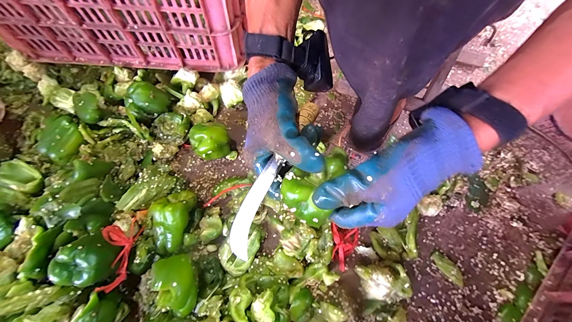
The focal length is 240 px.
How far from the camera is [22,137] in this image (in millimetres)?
508

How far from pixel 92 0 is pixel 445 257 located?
737 mm

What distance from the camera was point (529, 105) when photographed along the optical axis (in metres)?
0.187

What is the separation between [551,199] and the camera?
0.430m

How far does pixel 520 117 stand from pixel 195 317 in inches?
17.95

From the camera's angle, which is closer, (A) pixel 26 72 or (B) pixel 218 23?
(B) pixel 218 23

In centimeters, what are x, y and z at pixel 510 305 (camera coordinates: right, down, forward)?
(33.7, 21.6, 36.0)

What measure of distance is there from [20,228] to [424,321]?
2.080 ft

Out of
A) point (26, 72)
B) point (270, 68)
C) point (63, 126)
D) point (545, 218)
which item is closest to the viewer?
point (270, 68)

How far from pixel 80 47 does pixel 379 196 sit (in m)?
0.662

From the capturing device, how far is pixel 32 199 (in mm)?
419

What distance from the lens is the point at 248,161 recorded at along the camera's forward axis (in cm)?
26.9

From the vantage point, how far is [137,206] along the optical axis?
417mm

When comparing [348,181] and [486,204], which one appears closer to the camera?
[348,181]

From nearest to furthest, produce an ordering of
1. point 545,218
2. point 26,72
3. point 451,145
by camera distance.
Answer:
point 451,145
point 545,218
point 26,72

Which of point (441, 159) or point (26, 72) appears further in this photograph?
point (26, 72)

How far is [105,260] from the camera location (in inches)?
13.32

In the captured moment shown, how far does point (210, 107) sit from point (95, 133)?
0.736 ft

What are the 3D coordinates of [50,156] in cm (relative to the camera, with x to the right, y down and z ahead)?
(-44.1, -0.8, 45.0)

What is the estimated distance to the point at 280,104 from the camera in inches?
9.96

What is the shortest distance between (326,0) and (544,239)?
1.748 ft

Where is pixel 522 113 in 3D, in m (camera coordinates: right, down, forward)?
(0.186, -0.038, 0.189)

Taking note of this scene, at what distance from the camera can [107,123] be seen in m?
0.470
